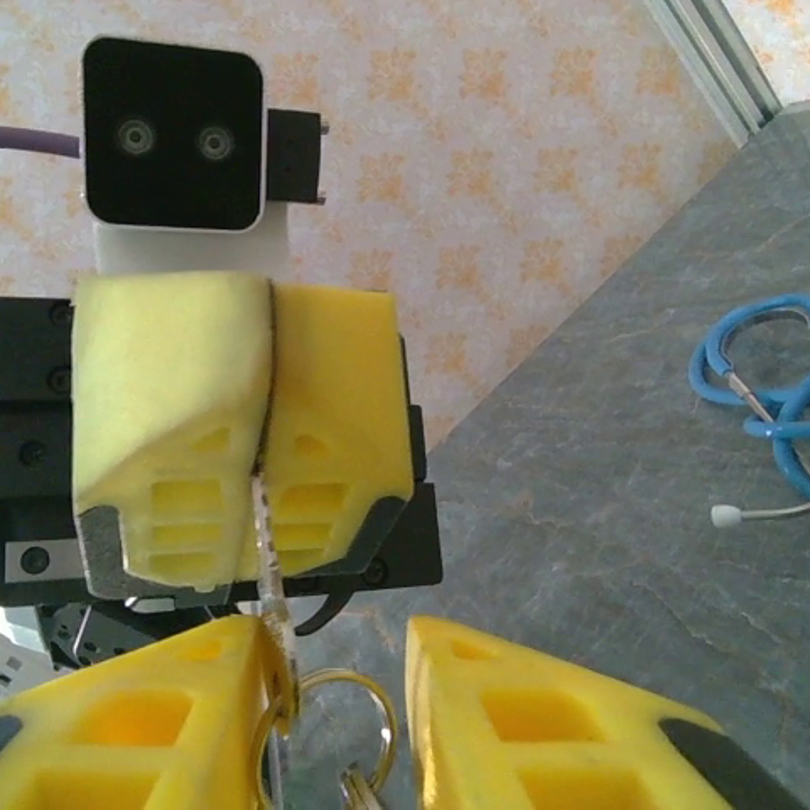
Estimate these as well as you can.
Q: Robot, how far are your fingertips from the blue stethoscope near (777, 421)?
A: ~34 cm
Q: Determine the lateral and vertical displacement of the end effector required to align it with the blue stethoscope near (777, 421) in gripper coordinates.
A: right by 23 cm, down by 9 cm
